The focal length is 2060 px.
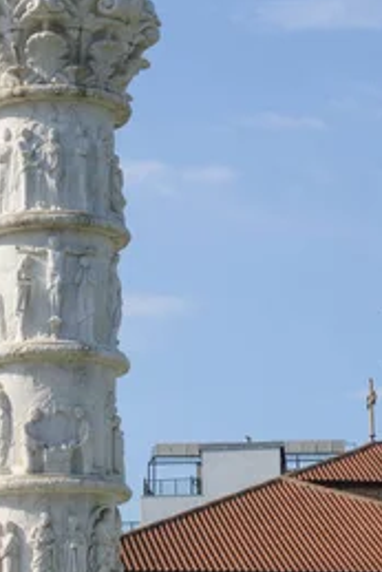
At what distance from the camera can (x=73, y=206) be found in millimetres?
30708

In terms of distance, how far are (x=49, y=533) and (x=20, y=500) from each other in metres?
0.69

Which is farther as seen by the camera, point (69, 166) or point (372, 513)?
point (372, 513)

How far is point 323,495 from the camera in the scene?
53588 mm

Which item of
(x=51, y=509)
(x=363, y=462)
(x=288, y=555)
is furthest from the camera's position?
(x=363, y=462)

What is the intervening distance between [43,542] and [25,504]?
25.7 inches

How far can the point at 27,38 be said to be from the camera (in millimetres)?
31221

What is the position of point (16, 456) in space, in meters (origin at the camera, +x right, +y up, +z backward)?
(-2.54, -2.47, -29.96)

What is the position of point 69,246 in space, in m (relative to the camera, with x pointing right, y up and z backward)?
(-1.80, 0.59, -30.63)

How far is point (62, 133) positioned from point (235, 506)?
22.7 m

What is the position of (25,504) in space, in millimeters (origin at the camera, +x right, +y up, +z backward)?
(-2400, -3165, -29807)

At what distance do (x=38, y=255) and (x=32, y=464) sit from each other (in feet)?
10.3

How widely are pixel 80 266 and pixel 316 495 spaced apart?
79.2 feet

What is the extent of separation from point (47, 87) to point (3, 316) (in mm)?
3485

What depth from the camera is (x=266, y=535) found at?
50.4 metres

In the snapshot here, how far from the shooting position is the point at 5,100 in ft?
103

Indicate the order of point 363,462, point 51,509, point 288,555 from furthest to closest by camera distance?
point 363,462, point 288,555, point 51,509

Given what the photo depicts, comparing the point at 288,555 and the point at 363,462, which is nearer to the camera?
the point at 288,555

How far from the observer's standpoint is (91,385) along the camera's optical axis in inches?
1195

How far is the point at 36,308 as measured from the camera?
30455mm

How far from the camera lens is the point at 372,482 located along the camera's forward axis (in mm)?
58110

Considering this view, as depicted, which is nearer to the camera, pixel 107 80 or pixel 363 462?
pixel 107 80

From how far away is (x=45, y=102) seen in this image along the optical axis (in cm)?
3108
